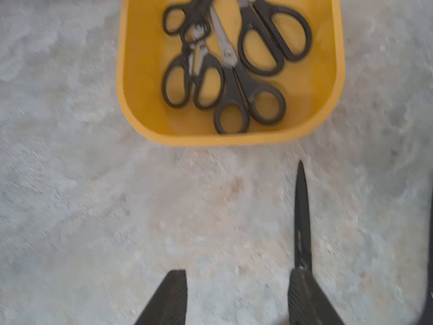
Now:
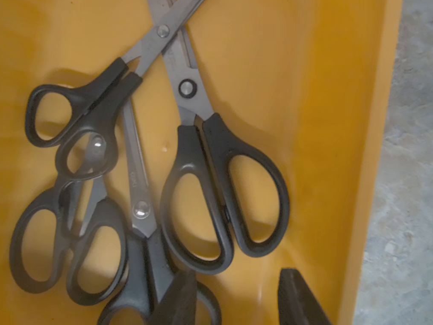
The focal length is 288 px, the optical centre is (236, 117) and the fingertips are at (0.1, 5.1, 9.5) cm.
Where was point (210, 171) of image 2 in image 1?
[261, 22]
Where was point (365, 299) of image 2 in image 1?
[376, 81]
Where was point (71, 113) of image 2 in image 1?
[184, 16]
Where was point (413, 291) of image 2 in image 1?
[407, 69]
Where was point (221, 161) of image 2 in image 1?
[266, 14]
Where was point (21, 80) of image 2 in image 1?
[157, 11]
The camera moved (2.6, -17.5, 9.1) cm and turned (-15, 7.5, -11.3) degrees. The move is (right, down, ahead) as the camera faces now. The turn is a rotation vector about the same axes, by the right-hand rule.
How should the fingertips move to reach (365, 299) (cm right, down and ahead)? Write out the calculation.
Same point in image 1: (376, 81)
Lens distortion: small
Corrected for the turn = (376, 81) rotated by (15, -7.5, 11.3) degrees = (350, 30)
Parallax in y = 30 - 299 = -269 px
Pixels from centre = 30 - 117 = -87 px
Depth = (focal length × move down - pixels from centre × move ahead) / parallax = (288 × (-17.5) - (-87) × 9.1) / (-269) = (-5040 - (-791.7)) / (-269) = -4248.3 / (-269) = 15.8 cm
Right of the camera ≈ 7.1 cm
Down from the camera ≈ 9.3 cm
From the fingertips = (right, down, depth) - fingertips = (7.1, 9.3, 15.8) - (0.1, 5.1, 9.5) = (7.0, 4.2, 6.3) cm
Between the fingers? no
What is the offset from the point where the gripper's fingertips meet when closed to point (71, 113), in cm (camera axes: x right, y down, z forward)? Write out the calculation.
Same point in image 1: (184, 16)
Lens distortion: small
Corrected for the turn = (184, 16) rotated by (15, -7.5, 11.3) degrees = (166, -99)
Parallax in y = -99 - 113 = -212 px
Pixels from centre = -99 - 117 = -216 px
Depth = (focal length × move down - pixels from centre × move ahead) / parallax = (288 × (-17.5) - (-216) × 9.1) / (-212) = (-5040 - (-1965.6)) / (-212) = -3074.4 / (-212) = 14.5 cm
Right of the camera = (x - centre x) × depth / focal length = (71 - 236) × 14.5 / 288 = -8.3 cm
Down from the camera = (y - centre y) × depth / focal length = (113 - 117) × 14.5 / 288 = -0.2 cm
From the fingertips = (right, down, depth) - fingertips = (-8.3, -0.2, 14.5) - (0.1, 5.1, 9.5) = (-8.4, -5.3, 5.0) cm
Between the fingers? no
